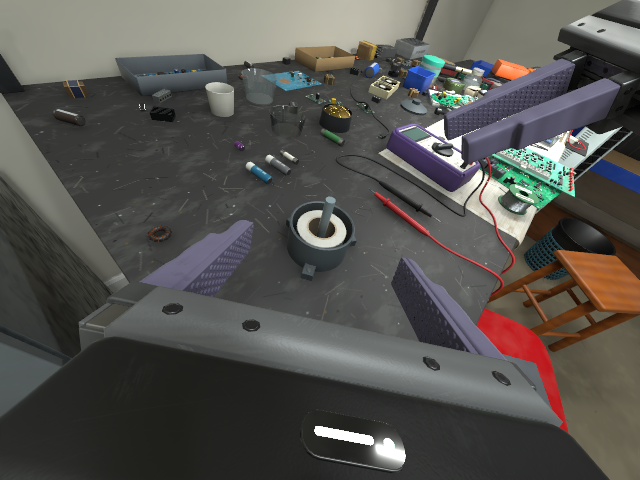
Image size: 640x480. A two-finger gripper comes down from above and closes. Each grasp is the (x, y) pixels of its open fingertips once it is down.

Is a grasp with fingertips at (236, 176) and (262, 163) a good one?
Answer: Yes

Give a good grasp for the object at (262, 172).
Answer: [[249, 182], [266, 168]]

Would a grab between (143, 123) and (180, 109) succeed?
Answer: Yes

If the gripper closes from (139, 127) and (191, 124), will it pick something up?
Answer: No

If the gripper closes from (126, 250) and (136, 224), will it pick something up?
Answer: No

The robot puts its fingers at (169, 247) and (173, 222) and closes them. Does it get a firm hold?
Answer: No

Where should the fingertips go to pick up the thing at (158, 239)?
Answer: [[150, 250], [168, 220]]

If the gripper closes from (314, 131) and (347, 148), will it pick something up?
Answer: Yes

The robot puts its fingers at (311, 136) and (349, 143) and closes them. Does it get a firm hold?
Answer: No

